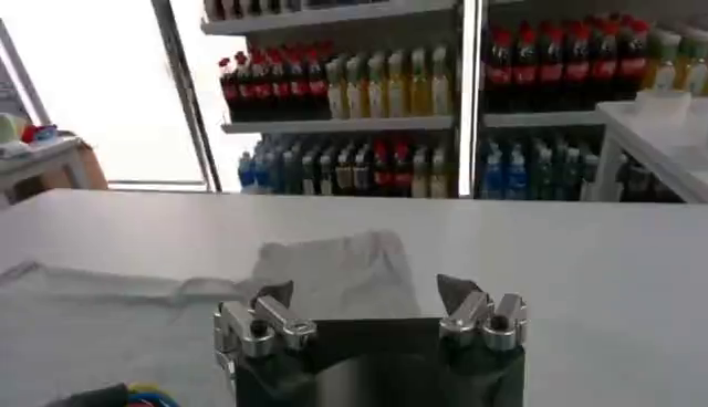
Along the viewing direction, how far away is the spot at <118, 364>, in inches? 13.0
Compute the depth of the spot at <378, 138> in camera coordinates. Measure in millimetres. 1420
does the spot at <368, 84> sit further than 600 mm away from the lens Yes
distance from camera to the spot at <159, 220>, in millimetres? 588
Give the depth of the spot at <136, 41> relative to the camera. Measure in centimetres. 208.7
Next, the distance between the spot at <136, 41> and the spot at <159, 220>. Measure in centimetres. 203.3
